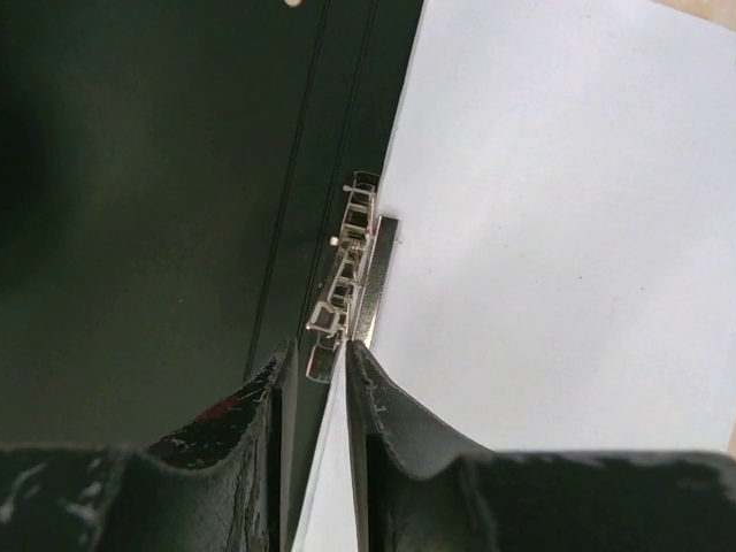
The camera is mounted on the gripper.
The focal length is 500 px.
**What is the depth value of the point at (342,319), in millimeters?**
Approximately 234 mm.

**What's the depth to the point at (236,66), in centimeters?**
20.9 cm from the camera.

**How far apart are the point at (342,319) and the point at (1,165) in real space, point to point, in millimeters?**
The distance is about 162 mm.

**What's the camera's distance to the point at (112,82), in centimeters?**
The camera is 20.1 cm from the point at (112,82).

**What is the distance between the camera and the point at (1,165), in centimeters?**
That's 19.9 cm.

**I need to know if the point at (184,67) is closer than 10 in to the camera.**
Yes

